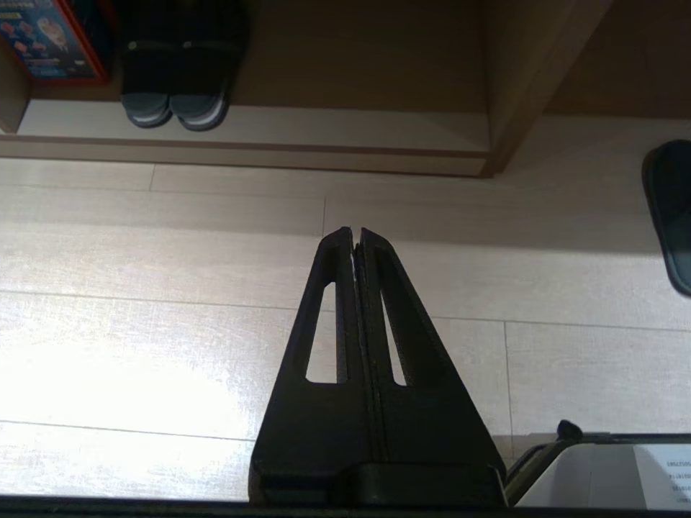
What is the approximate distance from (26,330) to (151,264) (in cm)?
21.9

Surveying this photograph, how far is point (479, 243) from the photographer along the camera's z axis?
78.0cm

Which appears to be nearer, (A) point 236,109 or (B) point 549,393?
(B) point 549,393

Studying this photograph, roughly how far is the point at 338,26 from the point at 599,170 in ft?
1.689

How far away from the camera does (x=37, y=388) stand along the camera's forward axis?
0.674m

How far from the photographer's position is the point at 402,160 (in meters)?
0.780

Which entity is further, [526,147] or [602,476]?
[526,147]

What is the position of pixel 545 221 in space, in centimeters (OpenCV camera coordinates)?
(32.8, -6.3, 79.7)

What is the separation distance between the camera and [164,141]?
2.468ft

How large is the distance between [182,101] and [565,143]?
2.150 feet

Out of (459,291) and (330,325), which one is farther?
(459,291)

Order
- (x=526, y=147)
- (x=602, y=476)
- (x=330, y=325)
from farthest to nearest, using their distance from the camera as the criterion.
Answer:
(x=526, y=147)
(x=330, y=325)
(x=602, y=476)

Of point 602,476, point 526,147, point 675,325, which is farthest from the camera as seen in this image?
point 526,147

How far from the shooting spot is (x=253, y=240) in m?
0.770

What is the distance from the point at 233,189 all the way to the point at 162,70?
0.736 ft

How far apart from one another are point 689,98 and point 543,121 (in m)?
0.275

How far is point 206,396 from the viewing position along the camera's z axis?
679 millimetres

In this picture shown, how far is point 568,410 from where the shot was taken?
0.691 meters

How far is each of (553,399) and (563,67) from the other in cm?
45.0

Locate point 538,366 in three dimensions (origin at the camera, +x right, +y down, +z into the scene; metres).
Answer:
(0.284, 0.159, 0.714)

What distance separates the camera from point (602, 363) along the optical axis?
0.719 metres

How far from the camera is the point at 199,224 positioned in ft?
2.549

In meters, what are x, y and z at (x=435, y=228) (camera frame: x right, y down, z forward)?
(0.148, -0.051, 0.787)
